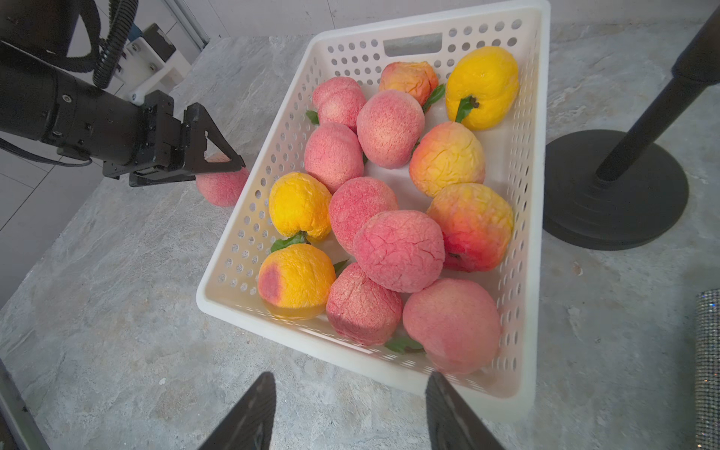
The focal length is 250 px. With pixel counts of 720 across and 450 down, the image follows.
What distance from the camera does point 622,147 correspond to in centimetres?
19.2

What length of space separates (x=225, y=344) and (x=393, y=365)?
0.723 feet

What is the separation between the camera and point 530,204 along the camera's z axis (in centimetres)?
17.0

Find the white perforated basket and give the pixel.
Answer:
(249, 308)

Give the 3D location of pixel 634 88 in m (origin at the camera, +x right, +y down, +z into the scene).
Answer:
(0.298, -0.145, 0.264)

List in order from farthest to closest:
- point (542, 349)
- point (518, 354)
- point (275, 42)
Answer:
point (275, 42) → point (542, 349) → point (518, 354)

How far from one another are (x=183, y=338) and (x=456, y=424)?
345 millimetres

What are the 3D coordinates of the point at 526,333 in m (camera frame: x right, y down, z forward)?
(0.101, 0.051, 0.144)

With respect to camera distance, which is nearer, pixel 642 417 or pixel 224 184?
pixel 642 417

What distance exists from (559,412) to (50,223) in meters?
0.83

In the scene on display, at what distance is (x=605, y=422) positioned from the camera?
179mm

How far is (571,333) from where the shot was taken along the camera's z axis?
204mm

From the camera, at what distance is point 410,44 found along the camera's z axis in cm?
30.6

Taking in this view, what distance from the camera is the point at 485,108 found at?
0.26m

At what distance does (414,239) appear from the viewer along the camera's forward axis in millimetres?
169

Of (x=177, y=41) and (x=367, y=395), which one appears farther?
(x=177, y=41)

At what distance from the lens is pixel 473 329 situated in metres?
0.17

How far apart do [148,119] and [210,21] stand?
1.746 feet
